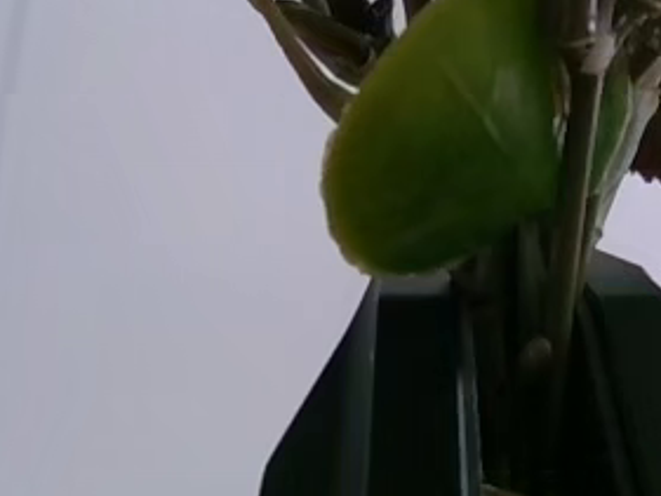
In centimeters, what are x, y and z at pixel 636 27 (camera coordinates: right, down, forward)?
(2.5, -1.9, 7.4)

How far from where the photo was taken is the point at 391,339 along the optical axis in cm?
7.1

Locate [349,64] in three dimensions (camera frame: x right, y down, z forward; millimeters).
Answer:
(2, -22, 110)

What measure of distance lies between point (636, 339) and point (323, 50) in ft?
0.177

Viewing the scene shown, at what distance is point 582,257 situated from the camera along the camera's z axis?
2.94 inches

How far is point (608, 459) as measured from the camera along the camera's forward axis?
2.54 inches

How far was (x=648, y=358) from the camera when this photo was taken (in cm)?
6.9

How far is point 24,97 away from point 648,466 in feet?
1.873

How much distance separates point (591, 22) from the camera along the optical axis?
7.0 centimetres

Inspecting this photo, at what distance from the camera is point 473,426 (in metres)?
0.064

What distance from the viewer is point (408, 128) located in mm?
70

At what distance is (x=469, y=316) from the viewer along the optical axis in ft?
0.243

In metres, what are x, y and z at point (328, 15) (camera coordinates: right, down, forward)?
(0.000, -0.027, 0.107)

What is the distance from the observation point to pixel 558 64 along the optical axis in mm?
71
